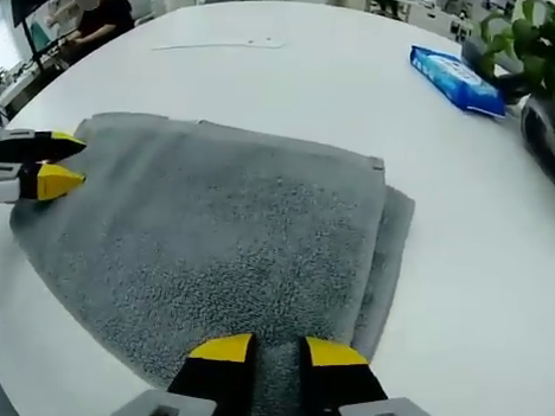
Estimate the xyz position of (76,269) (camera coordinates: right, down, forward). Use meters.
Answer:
(-0.131, 0.038, 0.121)

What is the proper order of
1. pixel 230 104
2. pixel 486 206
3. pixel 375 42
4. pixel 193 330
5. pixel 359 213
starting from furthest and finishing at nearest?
pixel 375 42
pixel 230 104
pixel 486 206
pixel 359 213
pixel 193 330

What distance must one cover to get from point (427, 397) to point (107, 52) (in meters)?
0.913

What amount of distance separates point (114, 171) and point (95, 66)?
1.718 feet

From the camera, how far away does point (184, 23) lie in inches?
22.22

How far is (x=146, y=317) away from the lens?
0.108m

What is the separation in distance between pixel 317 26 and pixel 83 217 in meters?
0.565

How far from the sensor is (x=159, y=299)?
0.113m

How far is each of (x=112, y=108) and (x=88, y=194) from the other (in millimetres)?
184

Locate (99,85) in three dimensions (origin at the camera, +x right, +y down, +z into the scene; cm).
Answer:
(-33.0, -23.5, 33.9)

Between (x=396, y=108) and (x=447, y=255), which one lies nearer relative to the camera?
(x=447, y=255)

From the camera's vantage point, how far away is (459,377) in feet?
0.318

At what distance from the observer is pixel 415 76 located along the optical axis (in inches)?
12.23

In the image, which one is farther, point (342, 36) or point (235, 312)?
point (342, 36)

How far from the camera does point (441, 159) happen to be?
0.200m

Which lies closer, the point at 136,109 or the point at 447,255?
the point at 447,255

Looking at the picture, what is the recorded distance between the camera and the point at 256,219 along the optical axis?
13.3 centimetres

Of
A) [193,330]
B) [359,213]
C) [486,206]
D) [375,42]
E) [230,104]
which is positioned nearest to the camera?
[193,330]

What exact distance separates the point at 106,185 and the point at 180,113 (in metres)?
0.117

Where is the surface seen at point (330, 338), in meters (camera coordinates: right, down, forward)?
(0.025, 0.061, 0.105)

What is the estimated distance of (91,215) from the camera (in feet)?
0.480

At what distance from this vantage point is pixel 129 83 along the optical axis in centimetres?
31.5

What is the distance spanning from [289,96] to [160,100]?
158mm
